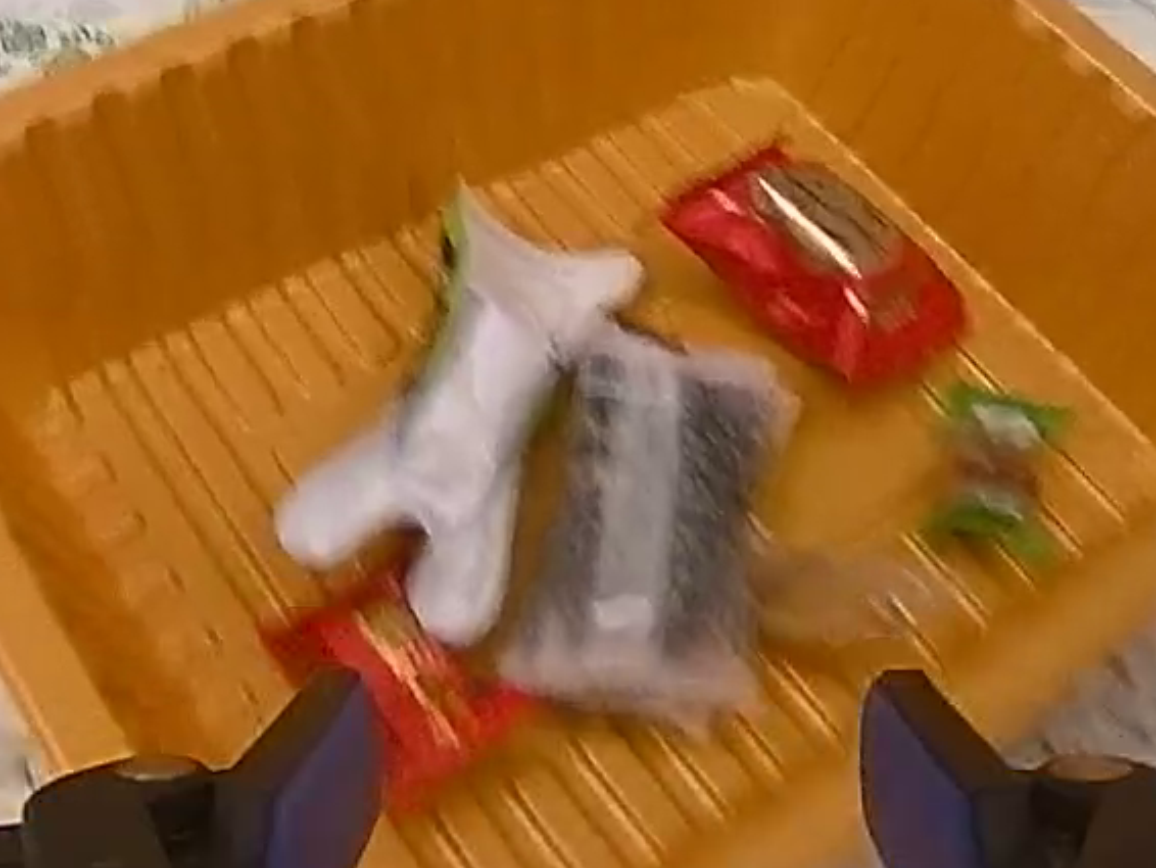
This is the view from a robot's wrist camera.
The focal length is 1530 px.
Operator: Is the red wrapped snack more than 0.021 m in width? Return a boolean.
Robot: True
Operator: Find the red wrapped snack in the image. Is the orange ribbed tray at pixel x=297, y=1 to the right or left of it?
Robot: left
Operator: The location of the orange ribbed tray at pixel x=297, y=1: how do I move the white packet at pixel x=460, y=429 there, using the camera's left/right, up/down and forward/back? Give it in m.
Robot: 0.038 to the left, 0.090 up, 0.019 forward
